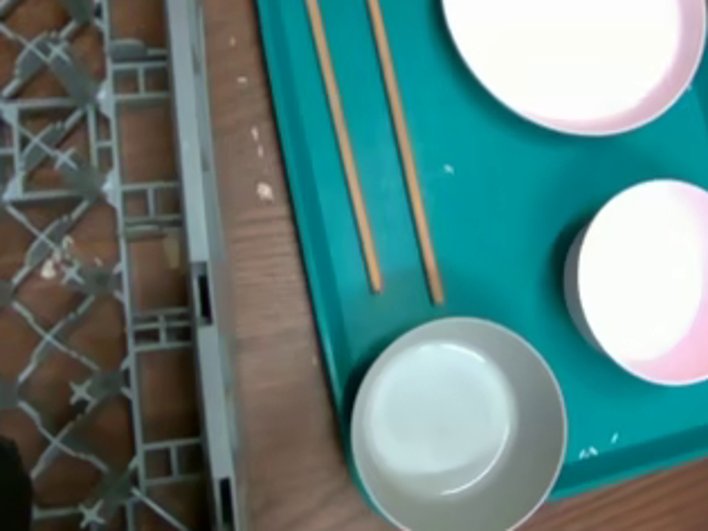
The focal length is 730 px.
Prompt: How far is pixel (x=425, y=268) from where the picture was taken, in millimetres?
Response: 445 millimetres.

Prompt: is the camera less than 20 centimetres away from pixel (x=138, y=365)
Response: No.

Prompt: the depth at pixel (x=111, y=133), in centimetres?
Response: 41.6 centimetres.

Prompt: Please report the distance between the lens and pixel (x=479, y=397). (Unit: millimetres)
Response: 441 millimetres.

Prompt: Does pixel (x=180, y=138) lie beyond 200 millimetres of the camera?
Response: Yes.

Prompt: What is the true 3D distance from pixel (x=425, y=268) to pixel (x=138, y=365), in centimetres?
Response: 17.4 centimetres.

